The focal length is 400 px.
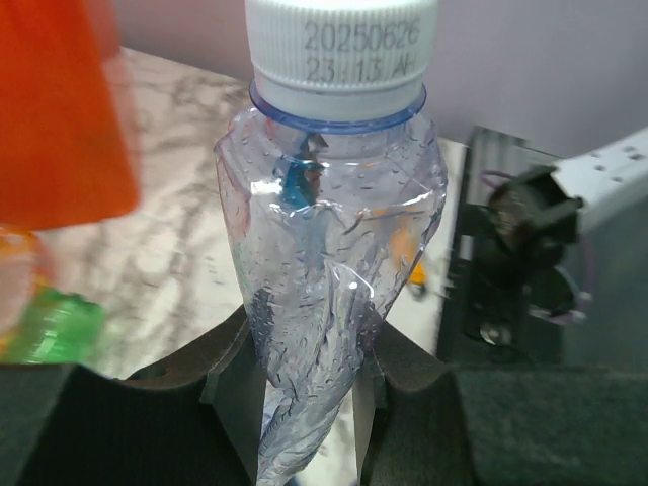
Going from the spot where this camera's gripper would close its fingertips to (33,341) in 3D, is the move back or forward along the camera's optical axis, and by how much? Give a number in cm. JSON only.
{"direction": "forward", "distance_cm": 17.6}

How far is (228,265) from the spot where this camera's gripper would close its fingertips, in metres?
0.331

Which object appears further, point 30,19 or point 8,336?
point 8,336

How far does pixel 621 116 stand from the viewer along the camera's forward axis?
2.012 ft

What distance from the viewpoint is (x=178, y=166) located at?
1.816ft

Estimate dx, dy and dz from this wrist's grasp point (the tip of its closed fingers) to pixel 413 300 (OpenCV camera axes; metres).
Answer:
(0.108, 0.042, 0.315)

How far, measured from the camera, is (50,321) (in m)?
0.335

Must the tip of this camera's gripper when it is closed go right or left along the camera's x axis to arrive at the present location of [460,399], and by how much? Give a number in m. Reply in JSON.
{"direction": "right", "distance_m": 0.018}

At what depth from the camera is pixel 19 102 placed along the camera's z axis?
339 millimetres

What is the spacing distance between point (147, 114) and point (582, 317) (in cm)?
67.2

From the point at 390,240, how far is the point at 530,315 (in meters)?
0.463

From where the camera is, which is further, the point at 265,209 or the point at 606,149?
the point at 606,149

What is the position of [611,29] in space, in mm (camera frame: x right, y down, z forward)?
(387, -298, 536)

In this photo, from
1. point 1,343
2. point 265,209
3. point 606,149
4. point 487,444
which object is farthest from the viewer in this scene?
point 606,149

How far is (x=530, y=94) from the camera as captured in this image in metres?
0.624

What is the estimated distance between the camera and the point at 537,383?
0.110 ft

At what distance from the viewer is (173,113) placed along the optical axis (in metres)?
0.625

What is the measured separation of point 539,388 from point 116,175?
1.616 ft

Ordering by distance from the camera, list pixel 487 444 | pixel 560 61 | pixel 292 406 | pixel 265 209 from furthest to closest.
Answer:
pixel 560 61 → pixel 292 406 → pixel 265 209 → pixel 487 444

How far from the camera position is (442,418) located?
32 millimetres

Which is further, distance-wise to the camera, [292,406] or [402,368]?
[292,406]

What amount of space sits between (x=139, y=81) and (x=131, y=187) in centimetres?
30.0

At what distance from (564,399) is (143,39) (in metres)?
0.894

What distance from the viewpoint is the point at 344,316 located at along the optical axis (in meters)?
0.082

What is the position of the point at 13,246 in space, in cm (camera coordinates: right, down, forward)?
(-30.3, -0.1, 37.8)

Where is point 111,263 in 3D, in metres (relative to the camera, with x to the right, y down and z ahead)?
(-0.243, 0.018, 0.445)

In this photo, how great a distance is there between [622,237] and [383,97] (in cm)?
66.2
